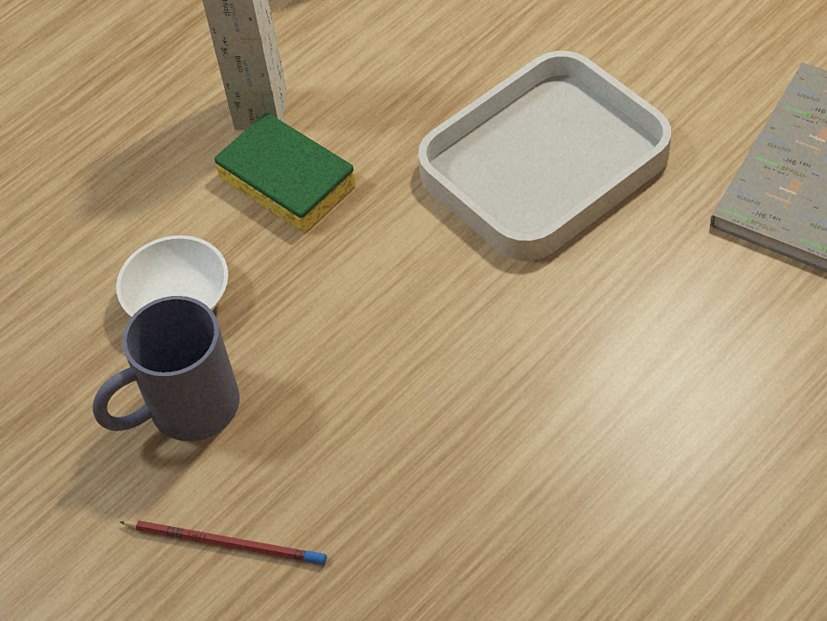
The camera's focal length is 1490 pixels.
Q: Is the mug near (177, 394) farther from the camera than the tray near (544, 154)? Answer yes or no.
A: no
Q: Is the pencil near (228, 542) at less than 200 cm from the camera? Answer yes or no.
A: yes
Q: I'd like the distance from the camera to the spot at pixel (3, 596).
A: 101.0 cm
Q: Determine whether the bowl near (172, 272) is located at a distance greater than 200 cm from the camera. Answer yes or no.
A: no
